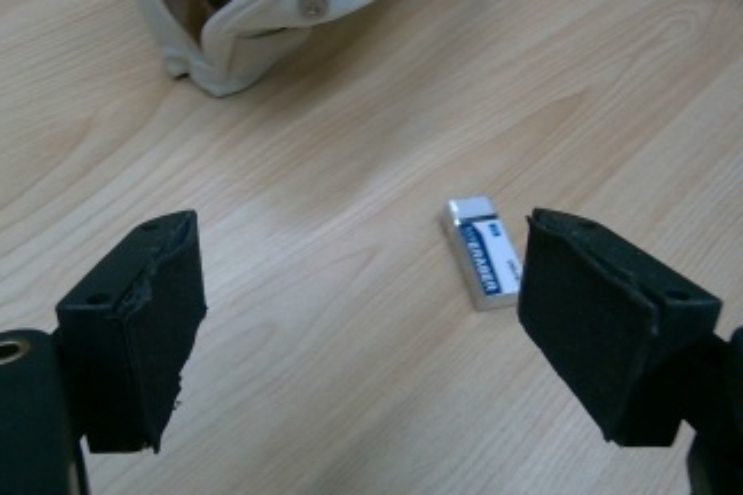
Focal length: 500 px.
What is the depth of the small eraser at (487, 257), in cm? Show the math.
Physical span ≈ 4.3 cm
Edges: (465, 199), (504, 302)
Span in pixels = √((504 - 465)² + (302 - 199)²) = 110 px
Distance from the camera = focal length · physical span / span in pixels = 500 · 4.3 / 110 = 19.5 cm
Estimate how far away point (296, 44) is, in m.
0.230
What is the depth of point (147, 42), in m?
0.249
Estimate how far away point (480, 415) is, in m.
0.158
